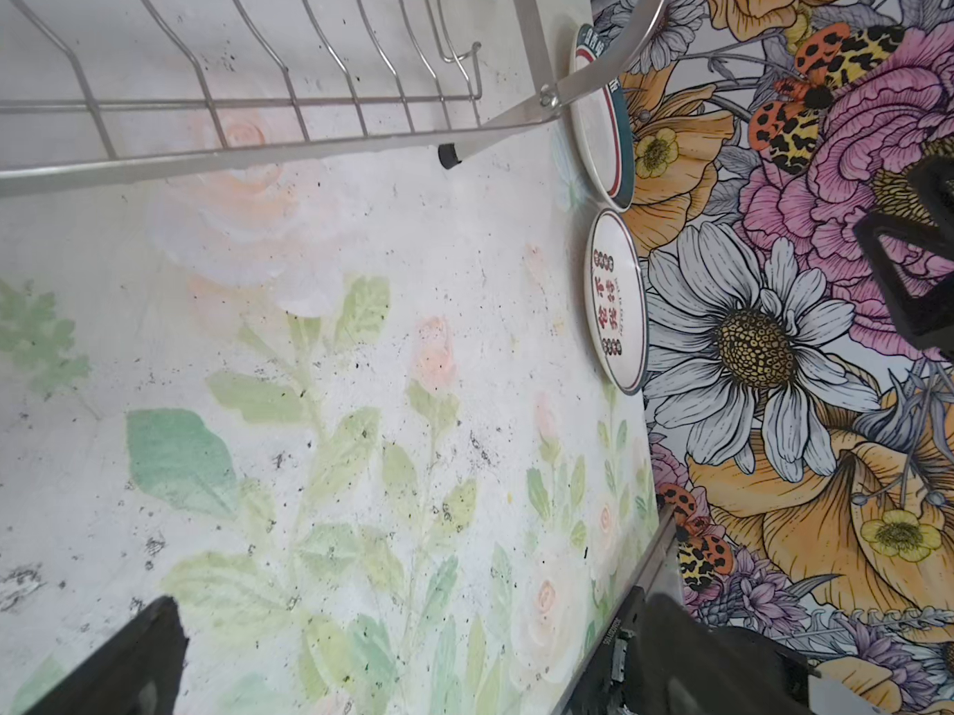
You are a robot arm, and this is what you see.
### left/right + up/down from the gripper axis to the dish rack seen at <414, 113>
left 1 mm / up 86 mm

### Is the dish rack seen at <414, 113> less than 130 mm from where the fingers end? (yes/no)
no

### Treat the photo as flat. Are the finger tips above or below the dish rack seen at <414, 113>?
below

